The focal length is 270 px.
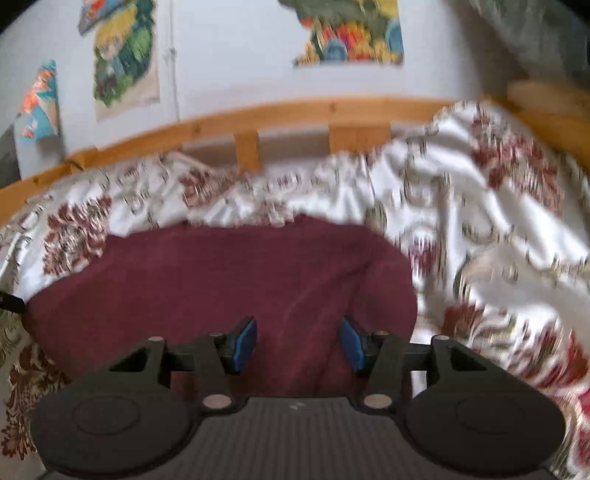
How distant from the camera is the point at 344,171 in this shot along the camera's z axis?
1.404 ft

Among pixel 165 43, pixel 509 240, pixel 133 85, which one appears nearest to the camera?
pixel 509 240

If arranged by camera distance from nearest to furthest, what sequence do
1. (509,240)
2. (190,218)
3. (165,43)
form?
(509,240)
(190,218)
(165,43)

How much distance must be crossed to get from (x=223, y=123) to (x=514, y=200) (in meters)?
0.521

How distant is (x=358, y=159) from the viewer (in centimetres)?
43.4

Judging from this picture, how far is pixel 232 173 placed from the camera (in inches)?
20.49

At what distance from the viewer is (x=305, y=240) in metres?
0.280

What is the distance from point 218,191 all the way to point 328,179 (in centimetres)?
20.7

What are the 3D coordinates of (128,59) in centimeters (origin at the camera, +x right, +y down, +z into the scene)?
(-46.5, -54.2, 49.3)

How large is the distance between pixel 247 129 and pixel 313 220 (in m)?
0.319

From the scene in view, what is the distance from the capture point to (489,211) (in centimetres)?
22.7

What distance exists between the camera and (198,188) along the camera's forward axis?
1.667ft

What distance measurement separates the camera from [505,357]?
0.416 feet

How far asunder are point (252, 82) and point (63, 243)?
0.503m

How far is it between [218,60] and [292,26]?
0.612 ft

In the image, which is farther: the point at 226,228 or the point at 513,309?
the point at 226,228

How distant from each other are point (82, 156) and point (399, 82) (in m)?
0.834

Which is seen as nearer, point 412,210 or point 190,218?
point 412,210

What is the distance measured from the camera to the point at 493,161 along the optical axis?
0.236m

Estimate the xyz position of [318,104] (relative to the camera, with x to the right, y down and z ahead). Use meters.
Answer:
(0.038, -0.285, 0.457)

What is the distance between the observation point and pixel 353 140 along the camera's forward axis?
477mm

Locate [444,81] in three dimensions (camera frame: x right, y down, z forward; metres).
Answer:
(0.312, -0.376, 0.438)

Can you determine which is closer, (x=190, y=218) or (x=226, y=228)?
(x=226, y=228)
